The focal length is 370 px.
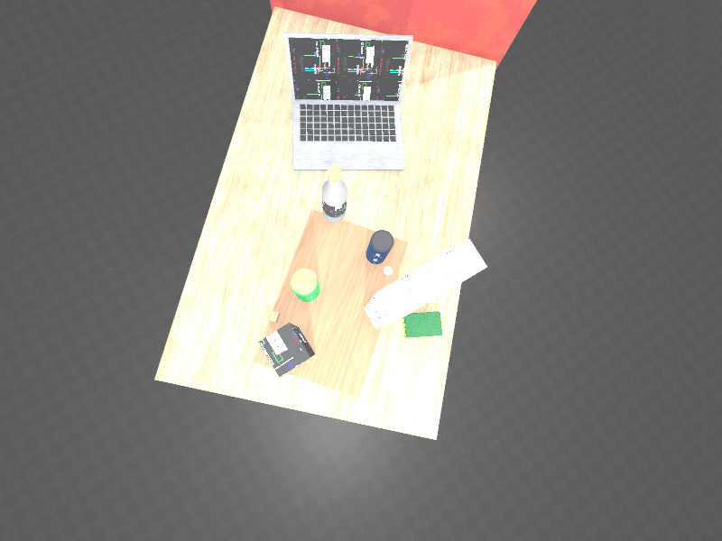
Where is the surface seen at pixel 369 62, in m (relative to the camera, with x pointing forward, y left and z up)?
(0.934, -0.022, 0.526)

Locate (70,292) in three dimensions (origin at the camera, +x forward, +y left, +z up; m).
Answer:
(1.482, 1.164, -0.089)

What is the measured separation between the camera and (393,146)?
1020 millimetres

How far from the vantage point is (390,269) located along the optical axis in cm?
95.8

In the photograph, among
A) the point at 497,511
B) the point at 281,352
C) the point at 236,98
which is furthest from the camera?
the point at 236,98

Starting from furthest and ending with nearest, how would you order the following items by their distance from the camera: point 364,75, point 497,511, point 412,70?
point 497,511 > point 412,70 > point 364,75

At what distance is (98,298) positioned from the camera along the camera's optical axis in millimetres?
1486

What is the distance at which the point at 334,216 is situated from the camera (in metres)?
0.93

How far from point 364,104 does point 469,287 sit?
915 mm

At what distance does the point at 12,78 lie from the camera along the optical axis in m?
1.64

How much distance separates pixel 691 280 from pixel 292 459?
1.93 meters

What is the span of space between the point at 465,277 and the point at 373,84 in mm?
627

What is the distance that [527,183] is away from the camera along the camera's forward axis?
1.73 meters

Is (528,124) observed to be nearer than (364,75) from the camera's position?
No

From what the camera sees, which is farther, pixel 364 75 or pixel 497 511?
pixel 497 511

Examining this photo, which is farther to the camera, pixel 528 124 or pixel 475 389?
pixel 528 124

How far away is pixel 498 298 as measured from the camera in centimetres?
161.2

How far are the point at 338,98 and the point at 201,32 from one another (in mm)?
1212

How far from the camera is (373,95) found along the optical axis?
1018 millimetres

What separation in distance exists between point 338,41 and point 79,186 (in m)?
1.34

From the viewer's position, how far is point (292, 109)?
3.346 feet

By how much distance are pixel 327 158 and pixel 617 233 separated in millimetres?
1478

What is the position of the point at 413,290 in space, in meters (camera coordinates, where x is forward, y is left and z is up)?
(0.647, -0.092, -0.036)
